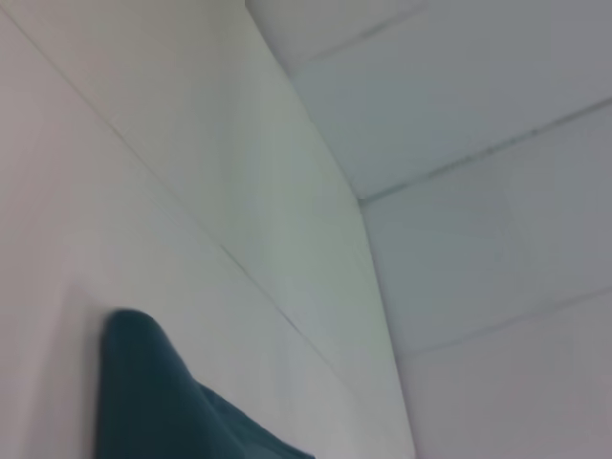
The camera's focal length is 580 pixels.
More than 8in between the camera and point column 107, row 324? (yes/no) yes
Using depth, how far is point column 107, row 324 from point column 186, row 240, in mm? Around 139mm, point to point.
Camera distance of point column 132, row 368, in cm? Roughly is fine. I'd say 31cm.
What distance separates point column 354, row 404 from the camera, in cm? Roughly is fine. Depth: 73cm.
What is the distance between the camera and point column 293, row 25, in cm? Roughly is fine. Point column 293, row 25 sits about 99cm away.
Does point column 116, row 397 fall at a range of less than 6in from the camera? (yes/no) no
